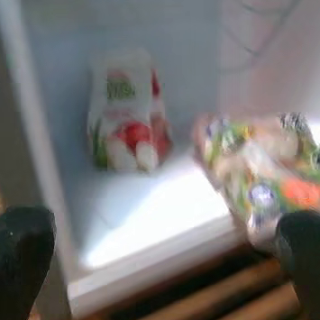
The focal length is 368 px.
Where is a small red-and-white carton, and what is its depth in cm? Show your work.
Location: (122, 112)
Opposite edges: (128, 48), (128, 172)
Apparent size = 172 - 48 = 124 px
True size ≈ 12.1 cm
Depth = focal length * true size / apparent size = 368 * 12.1 / 124 = 35.9 cm
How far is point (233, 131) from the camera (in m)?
0.343
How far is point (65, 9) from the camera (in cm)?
35.2
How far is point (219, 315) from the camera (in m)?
0.280
